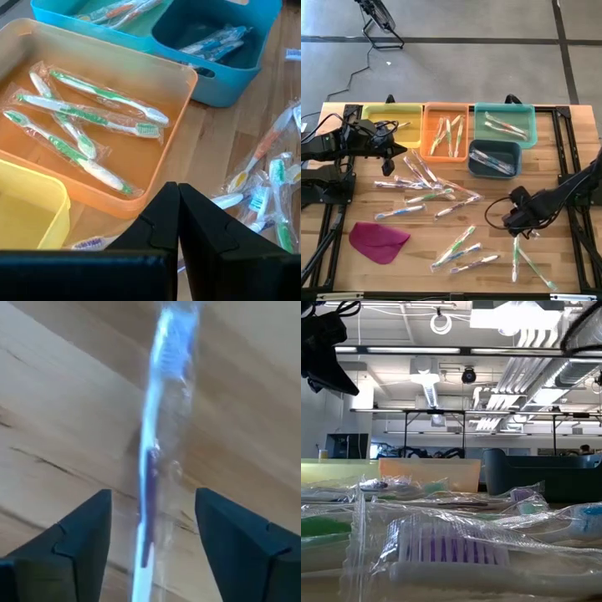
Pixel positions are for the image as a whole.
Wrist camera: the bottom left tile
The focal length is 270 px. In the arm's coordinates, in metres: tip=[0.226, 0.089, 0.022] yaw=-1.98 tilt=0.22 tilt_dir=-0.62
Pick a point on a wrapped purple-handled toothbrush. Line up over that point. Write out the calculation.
Wrapped purple-handled toothbrush: at (154, 451)
Spot straight below the gripper: (149, 476)
Gap right in the image ≈ 0.002 m
Gap up in the image ≈ 0.013 m
Image right, in the arm's axes = (cos(yaw), sin(yaw)) = (cos(-1.98), sin(-1.98)) = (-0.398, -0.917)
Image up, in the arm's axes = (-sin(yaw), cos(yaw)) = (0.917, -0.398)
Move = gap right × image right + gap up × image up = 0.002 × (-0.398, -0.917) + 0.013 × (0.917, -0.398) = (0.011, -0.007) m
Goal = tip + move = (0.226, 0.089) + (0.011, -0.007) = (0.237, 0.082) m
Length of the move = √(0.011² + (-0.007)²) = 0.013 m
Lined up before the move (within 0.02 m)? 0.013 < 0.02, so yes
